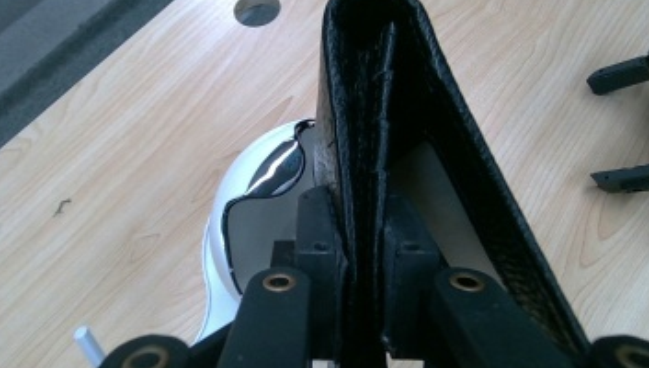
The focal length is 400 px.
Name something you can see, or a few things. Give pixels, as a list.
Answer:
- case [398, 94]

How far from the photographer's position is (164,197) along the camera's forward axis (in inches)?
13.31

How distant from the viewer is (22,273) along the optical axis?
31.7 centimetres

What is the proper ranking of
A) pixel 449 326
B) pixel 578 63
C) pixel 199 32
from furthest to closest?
pixel 199 32 > pixel 578 63 > pixel 449 326

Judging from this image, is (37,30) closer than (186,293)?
No

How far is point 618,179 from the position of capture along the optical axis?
0.989 feet

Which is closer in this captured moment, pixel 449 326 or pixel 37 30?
pixel 449 326

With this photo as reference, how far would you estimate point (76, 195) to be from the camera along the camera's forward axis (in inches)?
13.47

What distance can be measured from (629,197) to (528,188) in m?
0.076

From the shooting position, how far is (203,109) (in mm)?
372

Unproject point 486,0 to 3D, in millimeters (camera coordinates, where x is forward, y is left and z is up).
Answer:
(409, -161, 182)

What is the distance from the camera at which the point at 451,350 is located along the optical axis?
6.4 centimetres

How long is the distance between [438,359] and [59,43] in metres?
1.428

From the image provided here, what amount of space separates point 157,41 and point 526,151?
36.8 centimetres

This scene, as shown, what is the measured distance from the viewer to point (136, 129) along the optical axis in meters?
0.367

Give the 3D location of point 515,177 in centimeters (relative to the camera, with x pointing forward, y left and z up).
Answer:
(33.3, -15.6, 0.5)

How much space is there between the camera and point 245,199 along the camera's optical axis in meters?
0.211

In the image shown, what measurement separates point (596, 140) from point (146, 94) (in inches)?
15.97
